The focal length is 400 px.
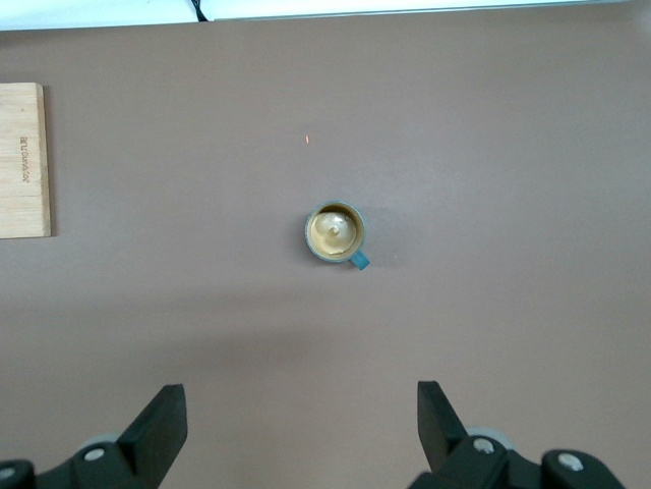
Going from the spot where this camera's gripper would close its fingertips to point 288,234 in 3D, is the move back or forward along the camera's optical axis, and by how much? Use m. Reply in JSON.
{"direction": "forward", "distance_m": 0.462}

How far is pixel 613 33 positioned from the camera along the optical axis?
62.1cm

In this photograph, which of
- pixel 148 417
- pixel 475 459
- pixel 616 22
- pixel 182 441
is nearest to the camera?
pixel 475 459

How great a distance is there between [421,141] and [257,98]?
0.268 m

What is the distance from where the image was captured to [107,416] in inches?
24.81

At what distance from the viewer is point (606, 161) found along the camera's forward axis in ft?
2.048

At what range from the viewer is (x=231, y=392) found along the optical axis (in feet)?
2.066

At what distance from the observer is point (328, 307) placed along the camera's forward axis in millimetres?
628

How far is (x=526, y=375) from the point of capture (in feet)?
2.070

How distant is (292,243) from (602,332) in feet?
1.707

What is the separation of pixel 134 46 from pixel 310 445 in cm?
69.7

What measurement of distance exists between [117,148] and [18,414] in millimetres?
456

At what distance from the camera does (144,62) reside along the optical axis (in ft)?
2.034

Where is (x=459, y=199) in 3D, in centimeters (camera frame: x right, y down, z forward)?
(20.9, -7.5, 62.5)

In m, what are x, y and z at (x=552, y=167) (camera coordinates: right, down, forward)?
(0.359, -0.125, 0.625)

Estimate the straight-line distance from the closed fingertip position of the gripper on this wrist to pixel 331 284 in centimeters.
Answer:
46.4

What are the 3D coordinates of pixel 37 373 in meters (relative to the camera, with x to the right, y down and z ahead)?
(-0.469, 0.205, 0.628)

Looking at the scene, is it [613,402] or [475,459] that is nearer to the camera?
[475,459]

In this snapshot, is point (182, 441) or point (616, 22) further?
point (616, 22)

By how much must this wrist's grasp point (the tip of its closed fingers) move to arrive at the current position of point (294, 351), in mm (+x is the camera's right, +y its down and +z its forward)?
(-43, 109, 465)

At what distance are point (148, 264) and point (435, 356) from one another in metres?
0.483

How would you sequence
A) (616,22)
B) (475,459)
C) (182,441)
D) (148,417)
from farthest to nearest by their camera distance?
(616,22)
(182,441)
(148,417)
(475,459)

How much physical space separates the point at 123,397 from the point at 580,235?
0.780 metres

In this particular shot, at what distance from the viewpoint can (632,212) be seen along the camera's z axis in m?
0.626

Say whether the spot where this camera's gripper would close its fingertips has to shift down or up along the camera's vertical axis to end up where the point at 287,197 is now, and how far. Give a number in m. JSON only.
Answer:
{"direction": "up", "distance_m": 0.137}

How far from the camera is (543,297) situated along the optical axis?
2.062 feet
